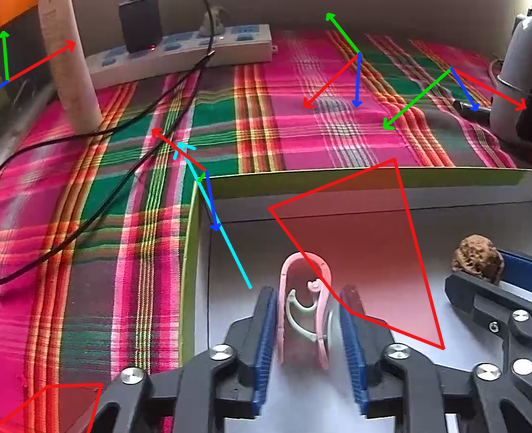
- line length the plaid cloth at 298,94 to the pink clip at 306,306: 7.6 in
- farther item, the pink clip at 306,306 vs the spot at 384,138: The spot at 384,138
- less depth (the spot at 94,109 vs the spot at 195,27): The spot at 94,109
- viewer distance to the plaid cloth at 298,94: 9.8 in
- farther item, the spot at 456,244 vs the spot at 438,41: The spot at 438,41
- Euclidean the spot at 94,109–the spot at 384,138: 9.9 in
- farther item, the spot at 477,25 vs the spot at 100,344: The spot at 477,25
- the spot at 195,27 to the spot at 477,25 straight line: 20.9 in
